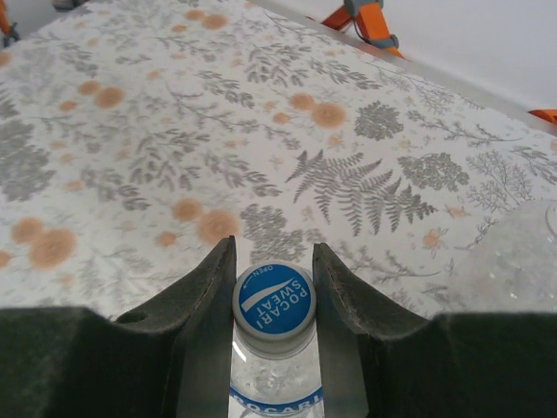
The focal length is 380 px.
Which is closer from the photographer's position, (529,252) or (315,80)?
(529,252)

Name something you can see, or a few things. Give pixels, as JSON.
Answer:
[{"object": "clear bottle", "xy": [524, 257]}, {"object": "blue-label bottle", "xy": [271, 396]}]

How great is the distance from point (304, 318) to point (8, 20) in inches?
29.79

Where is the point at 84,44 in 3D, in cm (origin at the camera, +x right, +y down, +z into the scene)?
(-29.7, -25.2, 57.2)

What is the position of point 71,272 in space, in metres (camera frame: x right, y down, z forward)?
(-0.205, 0.063, 0.376)

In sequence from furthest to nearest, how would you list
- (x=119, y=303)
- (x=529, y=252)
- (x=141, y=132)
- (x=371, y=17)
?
(x=371, y=17)
(x=141, y=132)
(x=119, y=303)
(x=529, y=252)

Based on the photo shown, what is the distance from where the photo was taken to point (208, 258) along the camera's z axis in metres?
0.123

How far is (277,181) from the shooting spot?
0.416m

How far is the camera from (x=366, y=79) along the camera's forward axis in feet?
1.609

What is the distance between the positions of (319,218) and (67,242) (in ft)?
0.864

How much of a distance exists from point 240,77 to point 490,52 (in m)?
0.313

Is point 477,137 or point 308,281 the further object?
point 477,137

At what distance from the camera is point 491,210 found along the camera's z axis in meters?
0.381

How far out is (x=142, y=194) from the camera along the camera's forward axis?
419 millimetres

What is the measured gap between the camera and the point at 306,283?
133 mm

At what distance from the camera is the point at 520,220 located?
272 mm

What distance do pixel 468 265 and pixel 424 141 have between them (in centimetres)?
16.0

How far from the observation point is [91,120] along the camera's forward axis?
48.5cm
